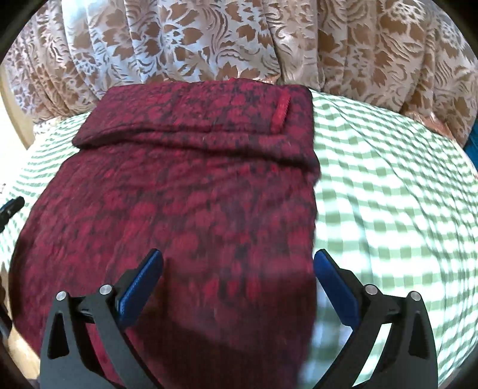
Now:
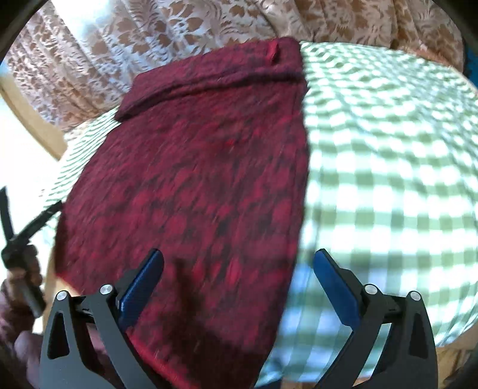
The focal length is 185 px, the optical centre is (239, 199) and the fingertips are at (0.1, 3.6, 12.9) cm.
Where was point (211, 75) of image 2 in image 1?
[195, 126]
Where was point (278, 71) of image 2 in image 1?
[289, 153]
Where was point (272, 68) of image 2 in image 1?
[282, 144]
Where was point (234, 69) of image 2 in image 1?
[228, 126]
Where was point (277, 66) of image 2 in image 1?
[287, 140]
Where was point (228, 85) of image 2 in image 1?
[217, 150]
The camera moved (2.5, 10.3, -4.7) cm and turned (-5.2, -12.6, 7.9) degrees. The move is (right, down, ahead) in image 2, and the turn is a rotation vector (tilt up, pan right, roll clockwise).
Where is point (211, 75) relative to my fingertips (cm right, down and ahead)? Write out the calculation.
Match in image 1: (195, 126)
Lens distortion: too large to triangulate
Depth by eye ≈ 24.8 cm
Right of the camera ≈ -4.5 cm
Down from the camera ≈ -20.1 cm
From the fingertips = (right, down, depth) - fingertips = (-4.5, -20.1, 24.8) - (0.1, 3.6, 12.9) = (-4.6, -23.7, 11.9) cm
Between the fingers? no
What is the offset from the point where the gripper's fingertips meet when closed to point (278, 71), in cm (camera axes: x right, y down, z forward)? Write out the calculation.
Match in image 1: (289, 153)
Lens distortion: too large to triangulate
Depth by eye ≈ 20.5 cm
Right of the camera ≈ 5.3 cm
Down from the camera ≈ -17.5 cm
From the fingertips = (right, down, depth) - fingertips = (5.3, -17.5, 20.5) - (0.1, 3.6, 12.9) = (5.2, -21.1, 7.6) cm
Between the fingers? no
